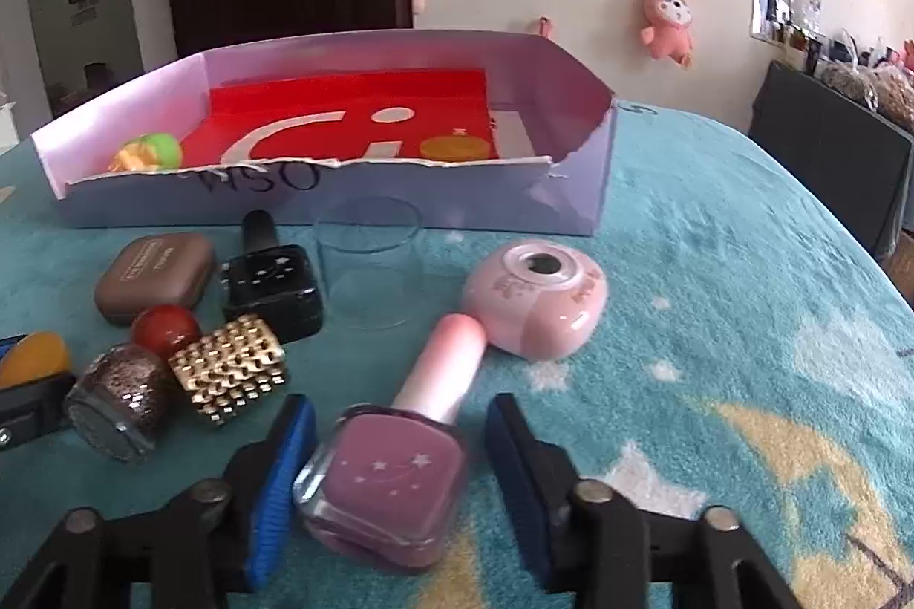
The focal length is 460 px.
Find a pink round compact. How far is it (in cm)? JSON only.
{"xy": [539, 295], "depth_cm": 13.4}
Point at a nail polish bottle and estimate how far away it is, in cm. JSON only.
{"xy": [379, 493], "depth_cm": 9.3}
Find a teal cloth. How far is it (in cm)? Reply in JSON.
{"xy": [745, 301], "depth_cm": 15.7}
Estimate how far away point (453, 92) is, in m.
0.356
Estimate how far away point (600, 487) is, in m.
0.075
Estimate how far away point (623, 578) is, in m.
0.053
